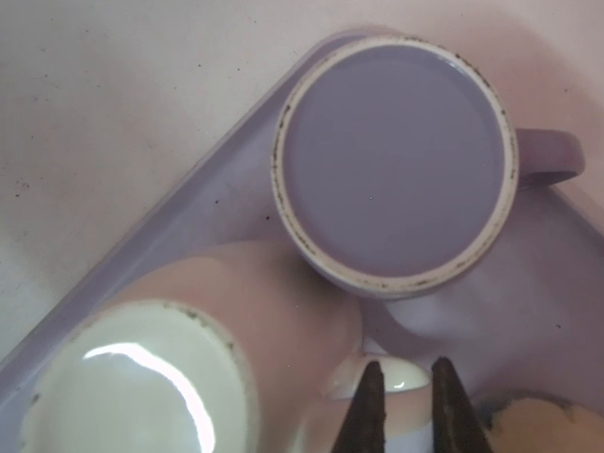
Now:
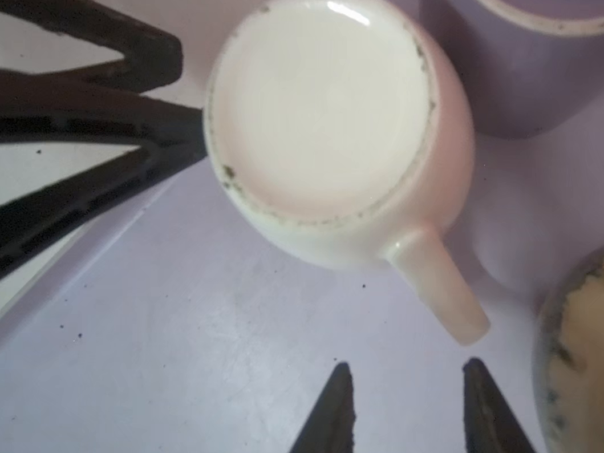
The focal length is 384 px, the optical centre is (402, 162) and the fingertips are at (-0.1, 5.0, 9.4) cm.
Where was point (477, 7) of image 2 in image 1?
[311, 261]
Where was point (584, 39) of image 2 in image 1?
[405, 293]
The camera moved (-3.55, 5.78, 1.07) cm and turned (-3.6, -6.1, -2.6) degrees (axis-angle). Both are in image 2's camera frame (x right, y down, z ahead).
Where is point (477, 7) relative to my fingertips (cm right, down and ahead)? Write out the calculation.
Same point in image 1: (311, 261)
Lens distortion: small
Corrected for the turn = (311, 261) rotated by (3.6, 6.1, 2.6) degrees = (351, 231)
Disparity in y = 231 - 7 = 224 px
Pixels from centre = 231 - 162 = 69 px
Depth = (focal length * move down - pixels from centre * move ahead) / disparity = (384 * 5.78 - 69 * 1.07) / 224 = (2219.52 - 73.83) / 224 = 2145.69 / 224 = 9.6 cm
Right of the camera: about 1.9 cm
Down from the camera: about -3.6 cm
From the fingertips = (right, down, depth) - fingertips = (1.9, -3.6, 9.6) - (-0.1, 5.0, 9.4) = (2.0, -8.6, 0.2) cm
Would the fingertips close on that exact spot? no
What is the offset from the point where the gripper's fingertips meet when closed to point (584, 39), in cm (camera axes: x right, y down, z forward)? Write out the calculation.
Same point in image 1: (405, 293)
Lens distortion: small
Corrected for the turn = (405, 293) rotated by (3.6, 6.1, 2.6) degrees = (440, 268)
Disparity in y = 268 - 39 = 229 px
Pixels from centre = 268 - 162 = 106 px
Depth = (focal length * move down - pixels from centre * move ahead) / disparity = (384 * 5.78 - 106 * 1.07) / 229 = (2219.52 - 113.42) / 229 = 2106.1 / 229 = 9.2 cm
Right of the camera: about 4.4 cm
Down from the camera: about -2.8 cm
From the fingertips = (right, down, depth) - fingertips = (4.4, -2.8, 9.2) - (-0.1, 5.0, 9.4) = (4.5, -7.8, -0.2) cm
Would the fingertips close on that exact spot? no
